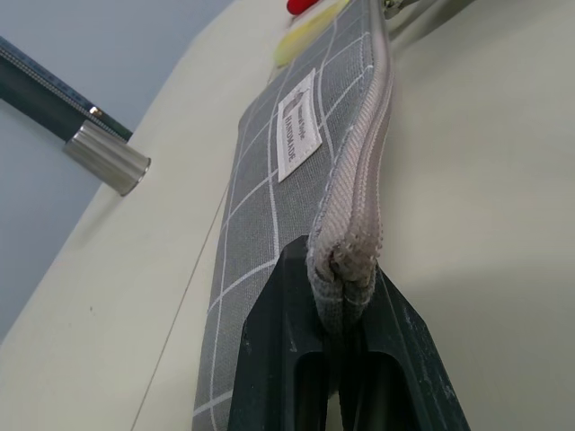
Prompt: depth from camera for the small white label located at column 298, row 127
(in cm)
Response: The depth is 14.6 cm.

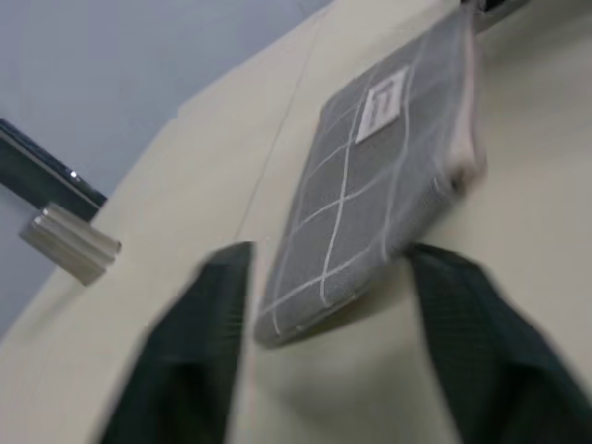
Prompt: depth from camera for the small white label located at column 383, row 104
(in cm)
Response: The depth is 17.9 cm.

